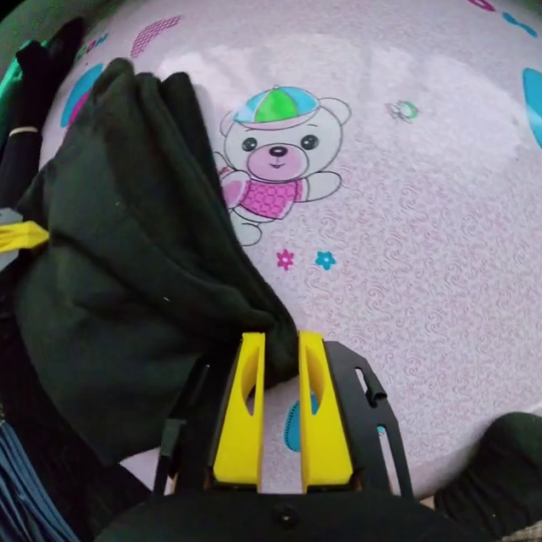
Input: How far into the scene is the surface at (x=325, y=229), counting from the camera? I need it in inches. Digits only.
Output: 6.6
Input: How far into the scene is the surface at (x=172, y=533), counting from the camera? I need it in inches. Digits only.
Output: 1.1
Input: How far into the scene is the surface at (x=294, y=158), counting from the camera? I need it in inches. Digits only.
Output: 6.8
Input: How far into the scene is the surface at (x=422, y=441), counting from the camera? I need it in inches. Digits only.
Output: 5.6
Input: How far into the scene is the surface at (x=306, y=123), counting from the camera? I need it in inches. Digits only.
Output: 6.6
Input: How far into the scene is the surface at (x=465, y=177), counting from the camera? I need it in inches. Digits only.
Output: 5.1
